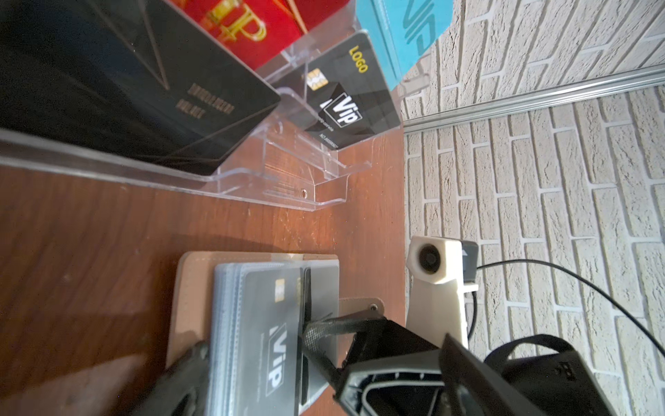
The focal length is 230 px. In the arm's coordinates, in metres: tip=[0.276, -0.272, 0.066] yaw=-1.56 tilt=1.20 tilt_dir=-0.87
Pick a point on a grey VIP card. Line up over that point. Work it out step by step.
Grey VIP card: pixel (274, 324)
Where the gripper would land: (250, 338)
Error right in the image: about 0.017 m
Error up in the image: about 0.001 m
Image right, in the arm's axes = (cos(yaw), sin(yaw)) = (cos(-1.56), sin(-1.56)) = (0.011, -1.000)
Image up, in the arm's axes = (-sin(yaw), cos(yaw)) = (1.000, 0.011)
Move = error right * image right + error up * image up = 0.017 * (0.011, -1.000) + 0.001 * (1.000, 0.011) = (0.001, -0.017) m
Goal = tip + move = (0.276, -0.272) + (0.001, -0.017) = (0.277, -0.289) m
Distance to move = sqrt(0.001^2 + (-0.017)^2) = 0.017 m
Already lined up (within 0.02 m)? 0.017 < 0.02, so yes
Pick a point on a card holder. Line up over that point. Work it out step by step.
Card holder: pixel (191, 288)
Where the gripper would land: (250, 338)
Error right in the image: about -0.026 m
Error up in the image: about 0.023 m
Image right, in the arm's axes = (cos(yaw), sin(yaw)) = (cos(-1.56), sin(-1.56)) = (0.011, -1.000)
Image up, in the arm's axes = (-sin(yaw), cos(yaw)) = (1.000, 0.011)
Move = error right * image right + error up * image up = -0.026 * (0.011, -1.000) + 0.023 * (1.000, 0.011) = (0.023, 0.026) m
Goal = tip + move = (0.276, -0.272) + (0.023, 0.026) = (0.299, -0.246) m
Distance to move = sqrt(0.023^2 + 0.026^2) = 0.035 m
Already lined up (within 0.02 m)? 0.035 >= 0.02, so no
